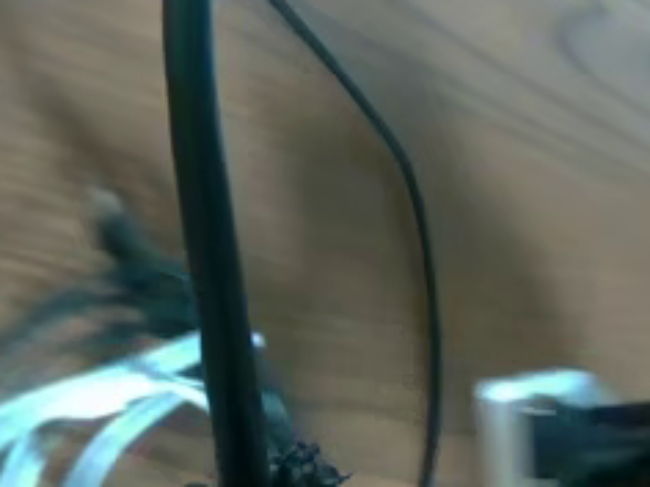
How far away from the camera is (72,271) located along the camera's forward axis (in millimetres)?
302

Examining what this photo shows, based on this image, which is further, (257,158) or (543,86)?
(543,86)

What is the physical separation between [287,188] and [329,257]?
0.113 ft

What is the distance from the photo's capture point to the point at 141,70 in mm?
323

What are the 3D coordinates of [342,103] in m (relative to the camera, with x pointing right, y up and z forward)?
(0.007, 0.060, 0.384)

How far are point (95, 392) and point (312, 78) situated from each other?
6.18 inches

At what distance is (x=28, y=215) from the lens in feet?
0.96

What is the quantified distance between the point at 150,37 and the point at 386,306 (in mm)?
153

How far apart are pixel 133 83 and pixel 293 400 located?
5.43 inches

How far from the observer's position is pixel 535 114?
46.5 centimetres

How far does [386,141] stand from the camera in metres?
0.40

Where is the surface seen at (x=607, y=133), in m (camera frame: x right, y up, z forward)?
(0.154, 0.061, 0.504)

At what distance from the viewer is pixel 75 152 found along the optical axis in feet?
1.00

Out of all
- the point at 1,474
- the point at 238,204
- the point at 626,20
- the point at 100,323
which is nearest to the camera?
the point at 1,474

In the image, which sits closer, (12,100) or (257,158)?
(12,100)

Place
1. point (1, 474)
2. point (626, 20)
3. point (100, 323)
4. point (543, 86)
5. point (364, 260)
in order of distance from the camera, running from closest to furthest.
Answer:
point (1, 474) → point (100, 323) → point (364, 260) → point (543, 86) → point (626, 20)

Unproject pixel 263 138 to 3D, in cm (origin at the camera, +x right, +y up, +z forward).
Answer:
(-2.5, 4.2, 35.6)

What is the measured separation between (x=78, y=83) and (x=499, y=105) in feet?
0.73

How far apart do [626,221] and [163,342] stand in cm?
29.7

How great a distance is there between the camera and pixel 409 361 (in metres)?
0.40

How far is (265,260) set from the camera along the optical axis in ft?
1.16

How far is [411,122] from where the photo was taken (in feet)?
1.34
